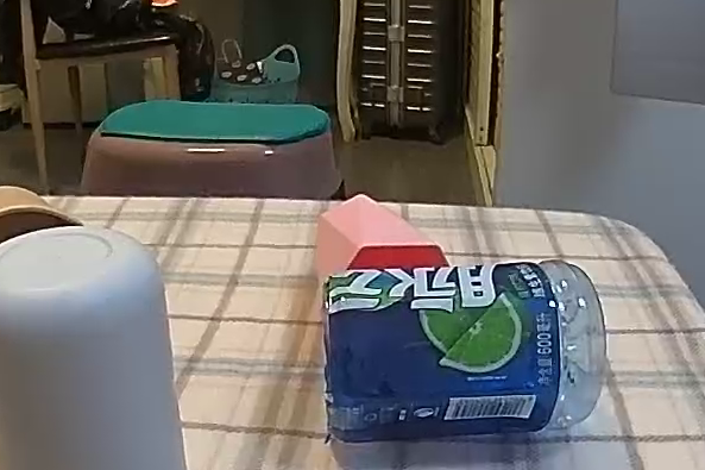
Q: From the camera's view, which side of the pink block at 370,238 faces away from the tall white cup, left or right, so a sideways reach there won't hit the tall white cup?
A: right
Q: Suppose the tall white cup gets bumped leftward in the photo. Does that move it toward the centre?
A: no
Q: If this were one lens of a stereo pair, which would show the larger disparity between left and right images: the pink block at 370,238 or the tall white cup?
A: the tall white cup
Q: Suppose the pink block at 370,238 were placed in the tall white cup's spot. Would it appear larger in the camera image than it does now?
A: yes
